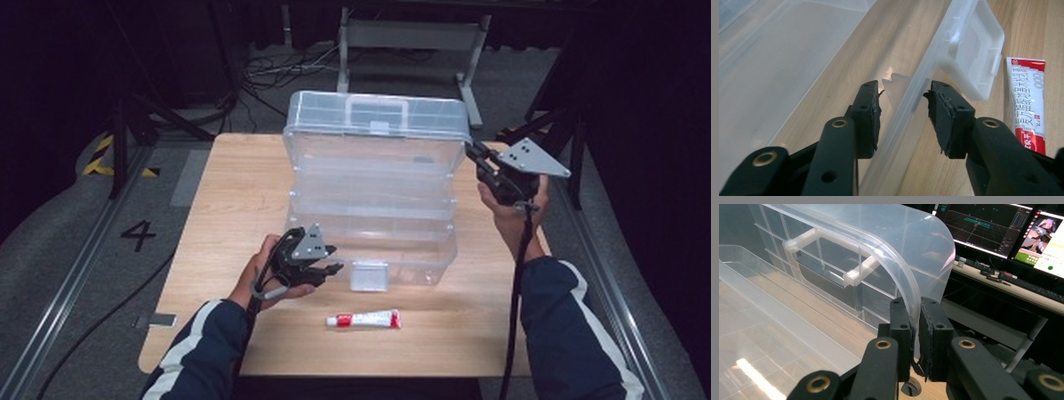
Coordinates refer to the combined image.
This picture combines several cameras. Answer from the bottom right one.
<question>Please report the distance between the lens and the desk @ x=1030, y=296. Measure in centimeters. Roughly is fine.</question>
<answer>101 cm</answer>
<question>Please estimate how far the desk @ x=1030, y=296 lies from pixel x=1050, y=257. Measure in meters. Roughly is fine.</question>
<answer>0.47 m</answer>
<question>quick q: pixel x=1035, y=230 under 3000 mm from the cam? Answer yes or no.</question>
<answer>yes</answer>
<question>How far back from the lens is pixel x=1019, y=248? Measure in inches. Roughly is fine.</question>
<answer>52 in</answer>
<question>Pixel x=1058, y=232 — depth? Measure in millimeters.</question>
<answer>1192 mm</answer>
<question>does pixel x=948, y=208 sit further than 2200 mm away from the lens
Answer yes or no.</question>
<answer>no</answer>
